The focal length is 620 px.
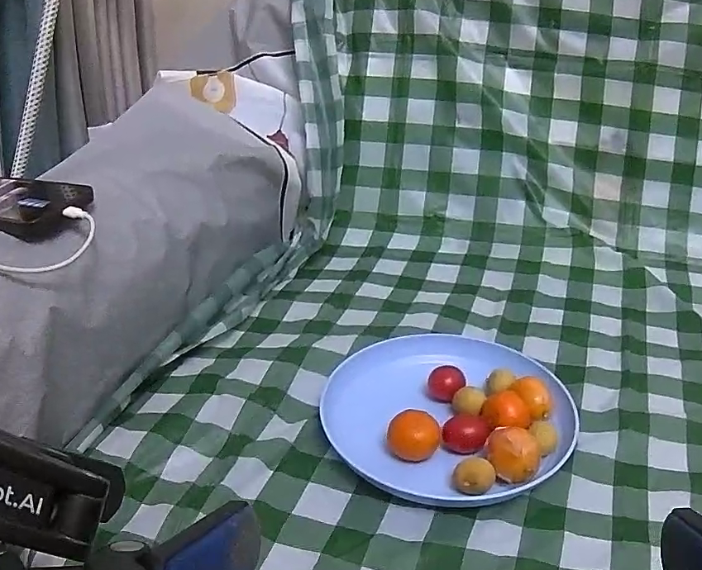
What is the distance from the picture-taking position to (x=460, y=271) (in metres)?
0.69

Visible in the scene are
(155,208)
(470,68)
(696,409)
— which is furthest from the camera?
(470,68)

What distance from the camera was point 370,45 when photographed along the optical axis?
2.462ft

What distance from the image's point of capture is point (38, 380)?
0.41 m

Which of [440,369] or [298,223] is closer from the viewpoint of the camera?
[440,369]

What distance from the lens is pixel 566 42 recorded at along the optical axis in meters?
0.67

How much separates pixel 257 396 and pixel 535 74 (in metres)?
0.50

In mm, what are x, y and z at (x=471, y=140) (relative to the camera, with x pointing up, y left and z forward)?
(179, -142, 735)

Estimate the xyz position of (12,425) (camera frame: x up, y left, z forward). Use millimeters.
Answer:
(-88, 242, 381)

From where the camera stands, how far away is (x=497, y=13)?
0.70m

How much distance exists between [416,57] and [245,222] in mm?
298

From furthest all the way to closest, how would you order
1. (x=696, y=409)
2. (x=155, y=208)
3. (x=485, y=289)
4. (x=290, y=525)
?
(x=485, y=289)
(x=155, y=208)
(x=696, y=409)
(x=290, y=525)

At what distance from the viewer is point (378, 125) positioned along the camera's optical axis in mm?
764

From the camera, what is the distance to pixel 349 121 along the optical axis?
772mm

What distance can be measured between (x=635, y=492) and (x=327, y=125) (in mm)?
531

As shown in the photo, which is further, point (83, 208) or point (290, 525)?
point (83, 208)

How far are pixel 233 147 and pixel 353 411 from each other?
328mm

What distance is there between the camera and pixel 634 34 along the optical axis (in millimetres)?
635

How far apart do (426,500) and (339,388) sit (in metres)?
0.13

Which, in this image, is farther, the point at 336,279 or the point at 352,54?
the point at 352,54

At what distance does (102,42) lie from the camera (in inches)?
38.52

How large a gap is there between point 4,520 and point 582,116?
2.337ft

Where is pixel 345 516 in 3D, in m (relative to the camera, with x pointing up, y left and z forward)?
(-0.154, 0.007, 0.394)
